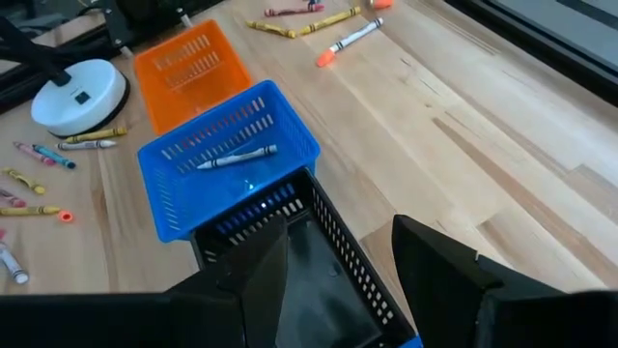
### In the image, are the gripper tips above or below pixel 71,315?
above

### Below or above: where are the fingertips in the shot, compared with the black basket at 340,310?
above

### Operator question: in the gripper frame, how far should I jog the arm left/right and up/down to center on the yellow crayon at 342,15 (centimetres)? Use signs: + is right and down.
[2.7, -10.9]

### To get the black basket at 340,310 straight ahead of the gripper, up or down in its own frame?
down

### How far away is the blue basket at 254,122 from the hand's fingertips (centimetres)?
26.0

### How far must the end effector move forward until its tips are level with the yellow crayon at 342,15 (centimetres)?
39.0

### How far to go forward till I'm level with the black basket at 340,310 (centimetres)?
10.4

